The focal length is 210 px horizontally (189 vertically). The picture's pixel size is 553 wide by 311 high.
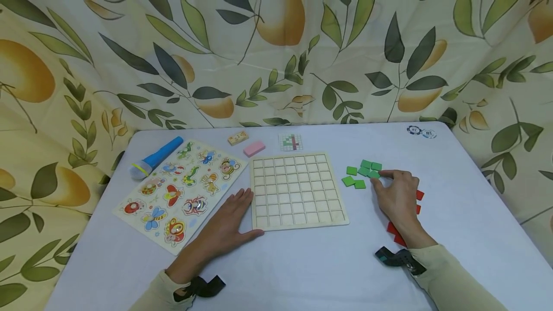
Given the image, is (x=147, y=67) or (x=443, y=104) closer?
(x=147, y=67)

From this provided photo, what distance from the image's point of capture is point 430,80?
1.712 ft

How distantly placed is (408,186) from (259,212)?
33.7 centimetres

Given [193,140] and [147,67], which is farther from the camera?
[193,140]

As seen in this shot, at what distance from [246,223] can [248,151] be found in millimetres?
221

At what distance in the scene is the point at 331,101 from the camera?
579 millimetres

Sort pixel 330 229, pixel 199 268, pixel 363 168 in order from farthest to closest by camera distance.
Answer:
pixel 363 168 → pixel 330 229 → pixel 199 268

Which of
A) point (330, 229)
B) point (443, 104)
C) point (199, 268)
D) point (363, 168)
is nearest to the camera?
point (199, 268)

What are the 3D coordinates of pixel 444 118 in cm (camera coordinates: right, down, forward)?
(56.0, -13.0, 65.5)

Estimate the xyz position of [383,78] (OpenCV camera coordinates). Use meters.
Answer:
(0.285, -0.212, 0.511)

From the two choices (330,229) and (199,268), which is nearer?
(199,268)

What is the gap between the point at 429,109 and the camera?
24.02 inches

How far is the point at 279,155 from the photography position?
59.6 cm

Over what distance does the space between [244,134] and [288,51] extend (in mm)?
284

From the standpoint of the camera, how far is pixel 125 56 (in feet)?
1.494

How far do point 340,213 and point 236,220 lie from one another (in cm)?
24.3

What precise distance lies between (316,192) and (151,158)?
18.32 inches

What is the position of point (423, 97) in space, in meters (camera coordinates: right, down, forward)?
(0.427, -0.178, 0.566)

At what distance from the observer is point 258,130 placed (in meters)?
0.659

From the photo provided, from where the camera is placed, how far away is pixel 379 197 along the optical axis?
18.74 inches

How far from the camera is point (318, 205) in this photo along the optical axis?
1.651ft

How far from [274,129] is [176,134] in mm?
319

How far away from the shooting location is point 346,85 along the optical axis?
529 millimetres
